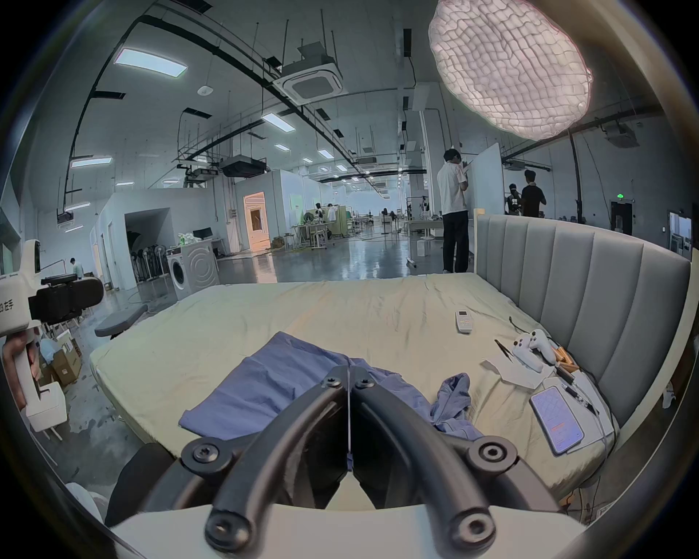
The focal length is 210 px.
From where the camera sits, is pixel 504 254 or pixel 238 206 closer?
pixel 504 254

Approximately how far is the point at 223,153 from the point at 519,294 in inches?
337.13

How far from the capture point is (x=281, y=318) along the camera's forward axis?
824 millimetres

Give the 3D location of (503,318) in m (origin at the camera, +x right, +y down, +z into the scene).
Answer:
(0.555, 0.141, 0.604)

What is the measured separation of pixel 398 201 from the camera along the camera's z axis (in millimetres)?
6708

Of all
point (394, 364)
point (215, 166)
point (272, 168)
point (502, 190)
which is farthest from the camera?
point (272, 168)

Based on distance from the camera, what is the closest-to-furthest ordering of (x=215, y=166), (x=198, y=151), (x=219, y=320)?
(x=219, y=320), (x=198, y=151), (x=215, y=166)

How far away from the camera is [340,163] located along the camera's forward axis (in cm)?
681.6

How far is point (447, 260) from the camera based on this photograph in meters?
2.681

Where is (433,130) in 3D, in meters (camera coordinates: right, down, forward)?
(2.417, -4.316, 4.641)

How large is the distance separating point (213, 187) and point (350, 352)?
8.585 metres

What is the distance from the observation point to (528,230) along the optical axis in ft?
1.832

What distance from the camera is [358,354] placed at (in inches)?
22.28

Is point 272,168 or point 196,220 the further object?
point 272,168

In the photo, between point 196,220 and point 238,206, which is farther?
point 238,206

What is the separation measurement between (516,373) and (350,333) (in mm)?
518

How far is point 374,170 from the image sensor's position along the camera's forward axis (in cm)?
684.2

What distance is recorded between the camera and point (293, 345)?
0.622 m

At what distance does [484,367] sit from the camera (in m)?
0.428

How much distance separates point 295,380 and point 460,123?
766.3 cm

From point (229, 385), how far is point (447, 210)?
109.46 inches

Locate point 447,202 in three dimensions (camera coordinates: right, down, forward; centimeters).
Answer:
(126.9, -99.3, 236.3)

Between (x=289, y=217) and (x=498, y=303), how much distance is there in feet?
23.314
